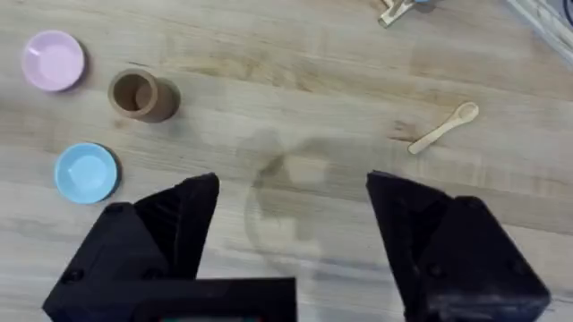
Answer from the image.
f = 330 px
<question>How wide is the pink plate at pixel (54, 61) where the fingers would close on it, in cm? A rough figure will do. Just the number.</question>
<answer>8</answer>
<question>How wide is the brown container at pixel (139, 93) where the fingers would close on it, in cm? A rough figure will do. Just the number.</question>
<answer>6</answer>
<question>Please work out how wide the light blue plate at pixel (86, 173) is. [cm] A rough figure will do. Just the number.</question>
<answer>8</answer>
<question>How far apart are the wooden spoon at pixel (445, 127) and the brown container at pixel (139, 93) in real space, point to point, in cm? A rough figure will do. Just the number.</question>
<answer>41</answer>
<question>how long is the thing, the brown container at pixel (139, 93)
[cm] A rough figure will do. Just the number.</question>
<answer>8</answer>
